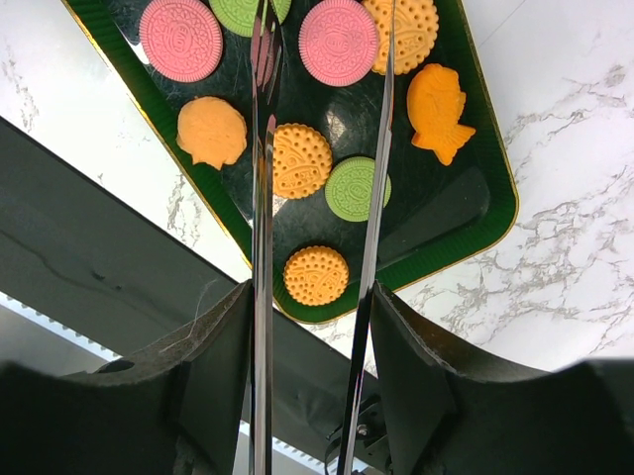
How much reach is still needed along the approach axis to get level with the orange fish-shaped cookie @ column 437, row 99?
a. 5.3cm b. 12.7cm c. 8.2cm d. 19.8cm
Answer:
b
you're the gripper. is the green cookie @ column 349, row 185 less than 6cm from your fingertips?
a. Yes b. No
Answer:
b
Gripper needs to go left or right to reach the orange fish-shaped cookie @ column 437, row 99?
a. right b. left
Answer:
a
What's the left-right separation from the fingertips to the round pink cookie @ column 179, row 30?
a. 7.1cm right b. 7.1cm left
Answer:
b
Is the ridged orange cookie @ column 315, row 272 beyond where the jaws end up after a 4cm advance along their pointing direction?
a. No b. Yes
Answer:
b
